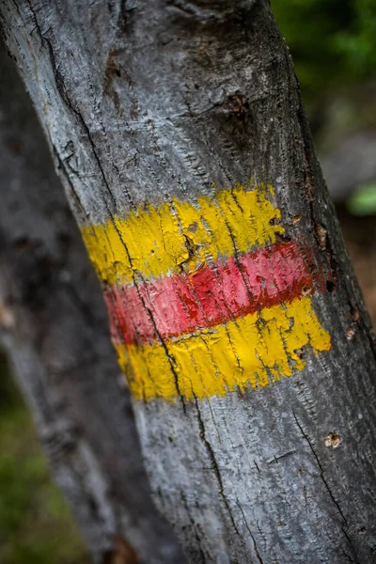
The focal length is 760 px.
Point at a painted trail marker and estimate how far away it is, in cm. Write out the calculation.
Position in the image: (207, 295)
Edge pixels: (94, 265), (327, 333)
Size in the image = √((327 − 94)² + (333 − 265)²) = 243 px
Real size ≈ 12.7 cm
Depth = focal length × real size / size in the image = 760 × 12.7 / 243 = 39.7 cm
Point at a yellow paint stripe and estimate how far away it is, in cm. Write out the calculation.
Position in the image: (226, 354)
Edge pixels: (128, 379), (323, 330)
Size in the image = √((323 − 128)² + (379 − 330)²) = 201 px
Real size ≈ 10.6 cm
Depth = focal length × real size / size in the image = 760 × 10.6 / 201 = 40.1 cm
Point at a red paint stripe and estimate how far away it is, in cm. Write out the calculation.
Position in the image: (209, 294)
Edge pixels: (111, 322), (306, 266)
Size in the image = √((306 − 111)² + (322 − 266)²) = 203 px
Real size ≈ 10.7 cm
Depth = focal length × real size / size in the image = 760 × 10.7 / 203 = 40.1 cm
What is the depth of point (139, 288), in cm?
41.0
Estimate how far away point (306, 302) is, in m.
0.398
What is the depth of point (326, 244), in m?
0.411
